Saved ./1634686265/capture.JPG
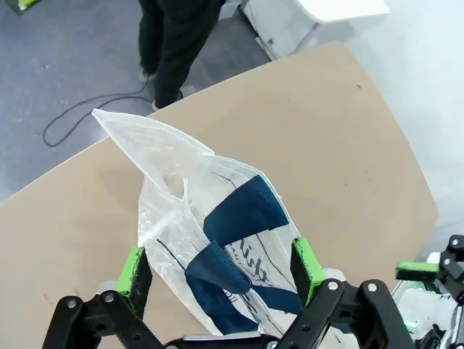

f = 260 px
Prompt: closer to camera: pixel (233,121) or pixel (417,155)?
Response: pixel (233,121)

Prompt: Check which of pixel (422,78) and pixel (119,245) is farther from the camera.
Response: pixel (422,78)

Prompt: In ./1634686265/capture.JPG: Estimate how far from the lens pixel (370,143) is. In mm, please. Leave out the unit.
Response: 550

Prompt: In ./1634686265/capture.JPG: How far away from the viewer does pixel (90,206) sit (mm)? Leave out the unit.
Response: 365

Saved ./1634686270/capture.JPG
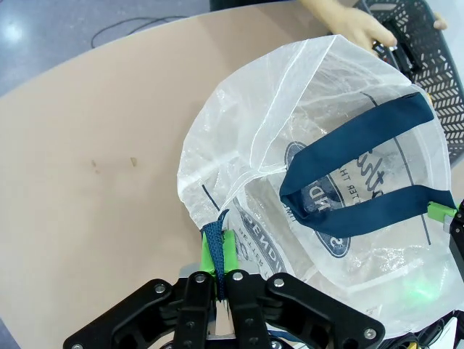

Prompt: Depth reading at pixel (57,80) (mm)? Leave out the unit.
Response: 320

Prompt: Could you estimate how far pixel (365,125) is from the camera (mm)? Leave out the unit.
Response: 205

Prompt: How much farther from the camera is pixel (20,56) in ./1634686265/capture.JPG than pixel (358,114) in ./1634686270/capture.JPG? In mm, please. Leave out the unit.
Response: 943

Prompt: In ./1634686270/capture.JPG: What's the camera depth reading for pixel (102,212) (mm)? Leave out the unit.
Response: 340

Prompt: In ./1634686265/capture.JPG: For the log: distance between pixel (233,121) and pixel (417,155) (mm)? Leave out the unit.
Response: 1261

